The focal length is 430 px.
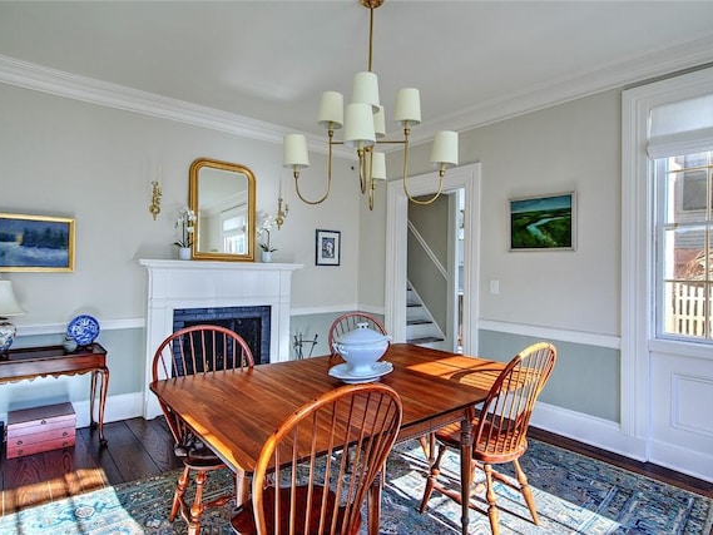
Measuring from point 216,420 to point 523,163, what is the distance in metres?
3.02

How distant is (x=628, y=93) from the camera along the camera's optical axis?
2885 millimetres

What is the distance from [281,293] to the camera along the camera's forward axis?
4178mm

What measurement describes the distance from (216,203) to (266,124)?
926 mm

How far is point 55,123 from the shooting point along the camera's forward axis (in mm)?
3149

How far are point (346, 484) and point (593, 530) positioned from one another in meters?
1.23

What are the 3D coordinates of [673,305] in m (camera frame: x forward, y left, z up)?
(2.78, -2.06, -0.24)

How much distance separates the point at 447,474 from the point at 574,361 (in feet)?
4.34

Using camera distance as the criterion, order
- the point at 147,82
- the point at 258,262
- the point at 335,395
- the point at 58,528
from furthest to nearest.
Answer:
the point at 258,262, the point at 147,82, the point at 58,528, the point at 335,395

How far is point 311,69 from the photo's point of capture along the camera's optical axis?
3017 mm

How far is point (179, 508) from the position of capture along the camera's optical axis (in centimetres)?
197

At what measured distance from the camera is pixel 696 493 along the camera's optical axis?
2.41 m

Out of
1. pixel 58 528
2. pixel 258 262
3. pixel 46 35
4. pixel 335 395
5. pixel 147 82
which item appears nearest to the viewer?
pixel 335 395

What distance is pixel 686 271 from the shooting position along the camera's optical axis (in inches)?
108

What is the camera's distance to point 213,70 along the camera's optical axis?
305 cm

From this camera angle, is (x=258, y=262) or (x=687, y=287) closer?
(x=687, y=287)

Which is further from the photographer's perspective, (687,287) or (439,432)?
(687,287)

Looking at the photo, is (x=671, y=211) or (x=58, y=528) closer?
(x=58, y=528)

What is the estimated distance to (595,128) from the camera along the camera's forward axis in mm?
3062

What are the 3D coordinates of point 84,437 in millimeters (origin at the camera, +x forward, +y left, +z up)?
(3054, 1956, -1225)

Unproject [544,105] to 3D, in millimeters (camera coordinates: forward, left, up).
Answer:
(3320, -1456, 1253)

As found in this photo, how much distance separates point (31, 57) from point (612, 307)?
14.2ft

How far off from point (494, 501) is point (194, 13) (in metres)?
2.94
